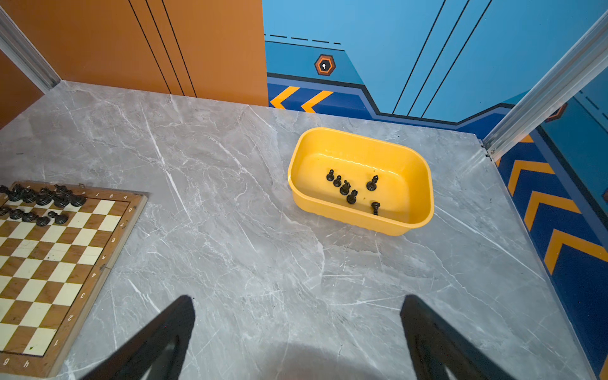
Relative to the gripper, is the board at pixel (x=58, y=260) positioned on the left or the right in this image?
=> left
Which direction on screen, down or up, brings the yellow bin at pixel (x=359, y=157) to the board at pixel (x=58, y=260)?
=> down
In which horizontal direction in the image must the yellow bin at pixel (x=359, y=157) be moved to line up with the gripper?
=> left
